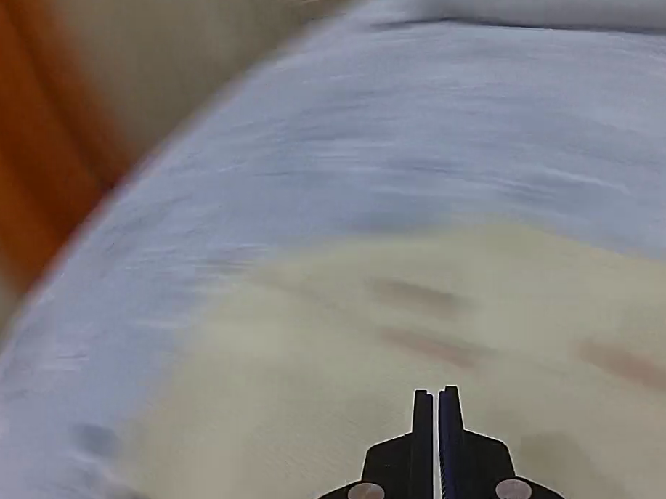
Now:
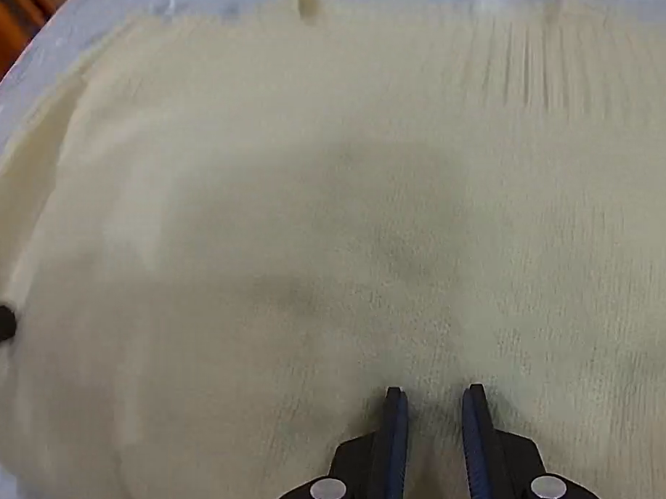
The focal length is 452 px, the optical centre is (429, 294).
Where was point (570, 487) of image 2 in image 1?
on the gripper
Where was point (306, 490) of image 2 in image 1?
on the gripper
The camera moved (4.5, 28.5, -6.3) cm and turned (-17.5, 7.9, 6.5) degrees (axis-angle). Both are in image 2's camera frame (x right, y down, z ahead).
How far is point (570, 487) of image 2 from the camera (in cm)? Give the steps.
Match in image 1: it moves with the camera, so can't triangulate
Depth ≈ 7.6 cm
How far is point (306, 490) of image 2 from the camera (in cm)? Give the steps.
Match in image 1: it moves with the camera, so can't triangulate
Depth ≈ 7.6 cm
